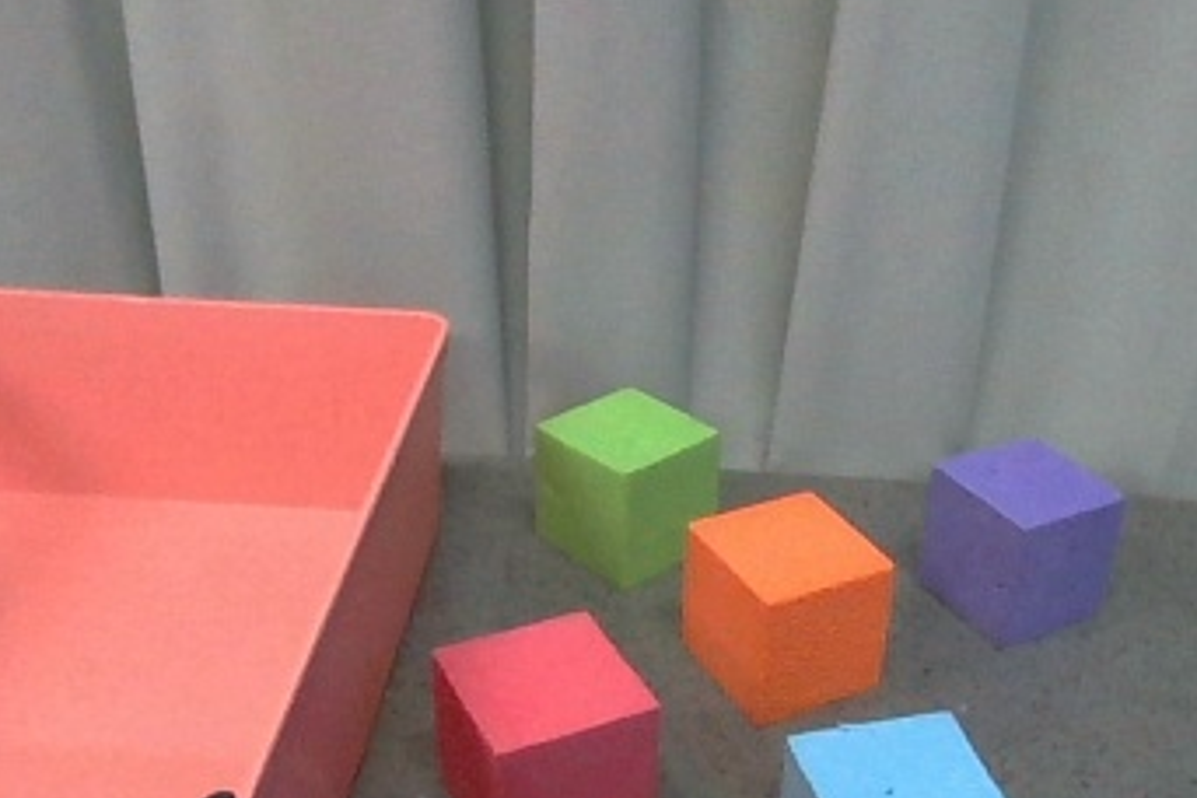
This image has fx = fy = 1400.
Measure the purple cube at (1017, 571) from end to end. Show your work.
Real span ≈ 9.2 cm
Opposite edges: (1010, 643), (1032, 441)
Span in the image = √((1032 - 1010)² + (643 - 441)²) = 203 px
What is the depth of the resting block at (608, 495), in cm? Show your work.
Real span ≈ 8.1 cm
Opposite edges: (570, 556), (666, 405)
Span in the image = √((666 - 570)² + (556 - 405)²) = 179 px
Depth = focal length × real span / span in the image = 1400 × 8.1 / 179 = 63.4 cm
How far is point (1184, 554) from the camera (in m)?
0.684
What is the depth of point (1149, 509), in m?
0.719
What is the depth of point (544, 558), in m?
0.651
